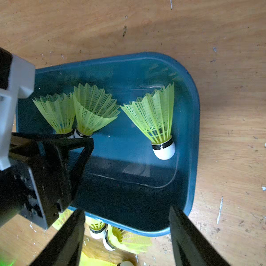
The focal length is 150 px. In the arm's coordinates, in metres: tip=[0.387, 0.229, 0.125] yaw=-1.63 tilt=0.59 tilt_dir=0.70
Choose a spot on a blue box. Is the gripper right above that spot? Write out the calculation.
Blue box: at (194, 115)
Where the gripper would land: (158, 169)
Offset right in the picture: about 0.041 m
Offset up in the picture: about 0.063 m
Picture right, in the arm's axes = (cos(yaw), sin(yaw)) = (cos(-1.63), sin(-1.63)) = (-0.059, -0.998)
Picture up, in the arm's axes = (-sin(yaw), cos(yaw)) = (0.998, -0.059)
Move = offset right * picture right + offset up * picture up = 0.041 * (-0.059, -0.998) + 0.063 * (0.998, -0.059) = (0.060, -0.045) m
Goal = tip + move = (0.387, 0.229) + (0.060, -0.045) = (0.447, 0.184) m
Distance to move = sqrt(0.060^2 + (-0.045)^2) = 0.075 m
Lined up (within 0.02 m)? 0.075 >= 0.02, so no
